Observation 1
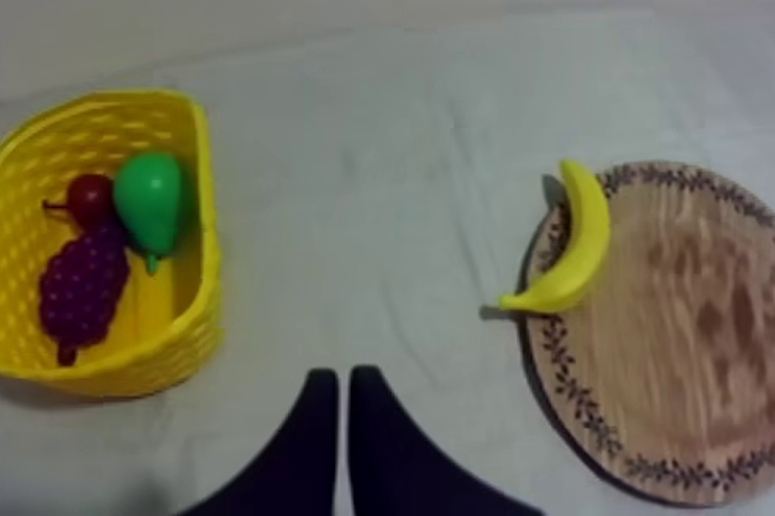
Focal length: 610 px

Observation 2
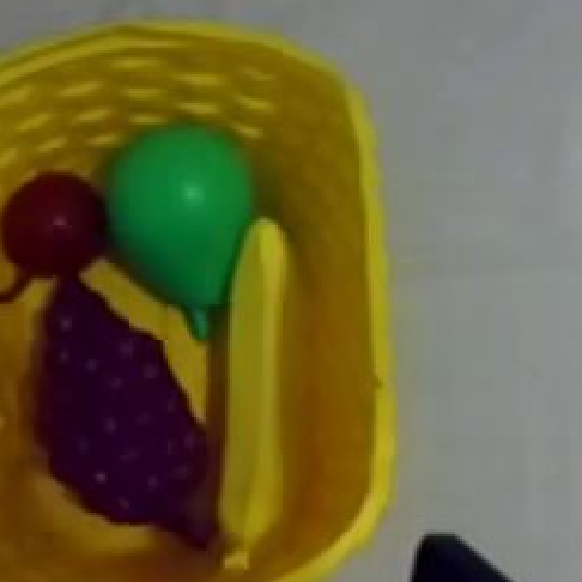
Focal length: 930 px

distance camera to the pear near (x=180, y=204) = 402 millimetres
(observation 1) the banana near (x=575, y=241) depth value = 468 millimetres
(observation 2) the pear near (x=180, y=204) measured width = 64 millimetres
